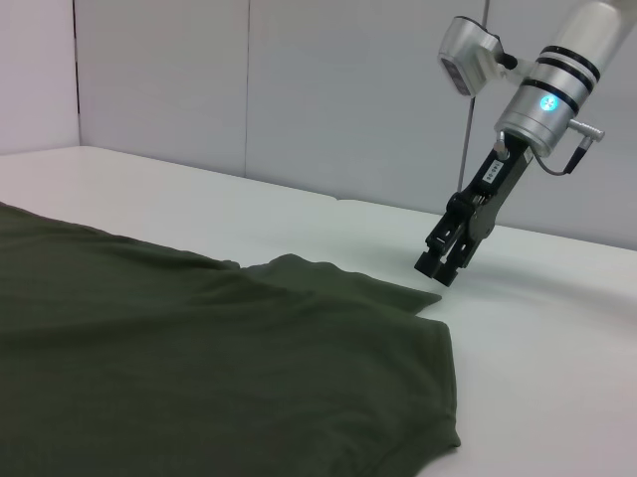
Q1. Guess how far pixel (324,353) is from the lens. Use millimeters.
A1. around 468 mm

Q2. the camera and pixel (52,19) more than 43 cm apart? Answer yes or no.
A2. yes

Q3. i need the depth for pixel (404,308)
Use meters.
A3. around 0.567 m

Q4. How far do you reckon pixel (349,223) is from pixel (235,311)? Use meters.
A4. around 0.345 m

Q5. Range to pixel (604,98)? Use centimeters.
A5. around 77.0 cm

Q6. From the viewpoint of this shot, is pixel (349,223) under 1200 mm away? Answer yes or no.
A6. yes

